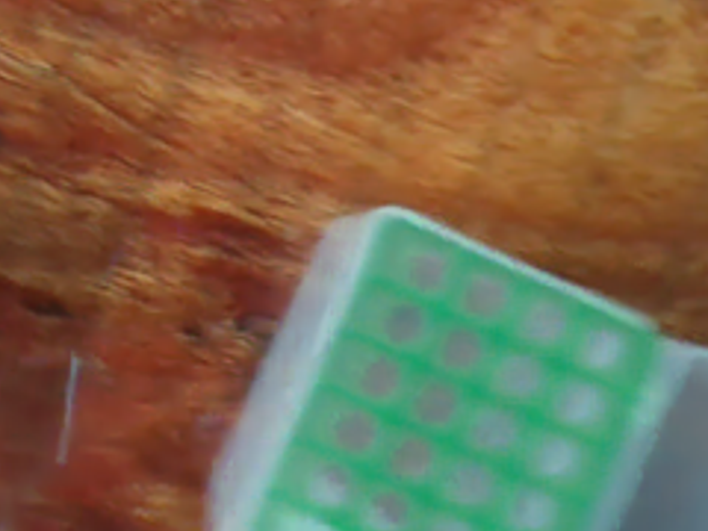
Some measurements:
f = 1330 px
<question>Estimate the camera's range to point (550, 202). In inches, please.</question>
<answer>approximately 20.4 in</answer>
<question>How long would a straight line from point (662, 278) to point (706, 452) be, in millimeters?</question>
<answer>approximately 80 mm</answer>
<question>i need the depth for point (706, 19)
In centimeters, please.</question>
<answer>approximately 52.3 cm</answer>
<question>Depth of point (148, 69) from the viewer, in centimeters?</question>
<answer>approximately 49.3 cm</answer>
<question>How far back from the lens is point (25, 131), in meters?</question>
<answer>approximately 0.487 m</answer>
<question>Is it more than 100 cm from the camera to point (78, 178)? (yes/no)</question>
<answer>no</answer>
